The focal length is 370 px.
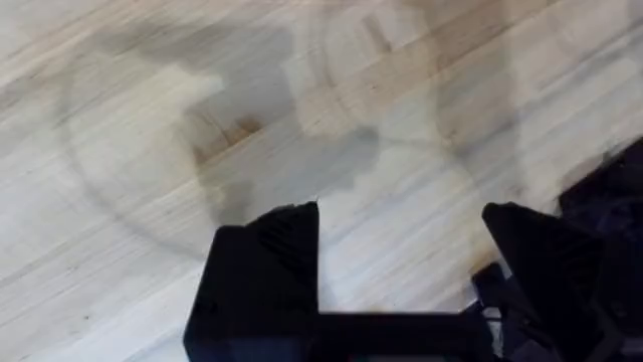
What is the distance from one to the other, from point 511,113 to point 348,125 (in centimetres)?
22.1

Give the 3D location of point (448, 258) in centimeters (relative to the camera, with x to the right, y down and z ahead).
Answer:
(17.3, 9.9, 48.8)

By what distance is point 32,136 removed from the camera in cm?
32.1

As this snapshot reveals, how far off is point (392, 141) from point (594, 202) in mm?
324

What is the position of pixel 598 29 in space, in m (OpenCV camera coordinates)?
(0.359, -0.199, 0.470)

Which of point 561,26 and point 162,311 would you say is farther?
point 561,26

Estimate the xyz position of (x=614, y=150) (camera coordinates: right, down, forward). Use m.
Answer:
(0.427, -0.050, 0.528)

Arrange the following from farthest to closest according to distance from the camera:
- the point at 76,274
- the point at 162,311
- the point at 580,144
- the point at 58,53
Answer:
the point at 580,144, the point at 162,311, the point at 76,274, the point at 58,53

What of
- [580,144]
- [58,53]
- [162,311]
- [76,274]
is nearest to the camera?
[58,53]

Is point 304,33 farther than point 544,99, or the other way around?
point 544,99

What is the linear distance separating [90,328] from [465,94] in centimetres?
48.5

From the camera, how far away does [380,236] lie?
1.471 ft

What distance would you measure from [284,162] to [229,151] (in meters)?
0.06

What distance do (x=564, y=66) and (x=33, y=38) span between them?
1.890 ft

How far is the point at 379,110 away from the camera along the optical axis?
40.9 centimetres

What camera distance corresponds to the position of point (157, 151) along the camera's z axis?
13.74 inches

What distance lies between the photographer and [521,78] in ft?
1.49

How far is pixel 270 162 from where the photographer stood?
38.7 centimetres

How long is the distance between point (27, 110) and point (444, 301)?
0.52 m

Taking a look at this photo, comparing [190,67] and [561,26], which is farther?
[561,26]

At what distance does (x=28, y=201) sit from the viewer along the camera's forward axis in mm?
331

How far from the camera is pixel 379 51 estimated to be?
1.290 ft

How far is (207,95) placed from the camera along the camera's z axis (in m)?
0.35
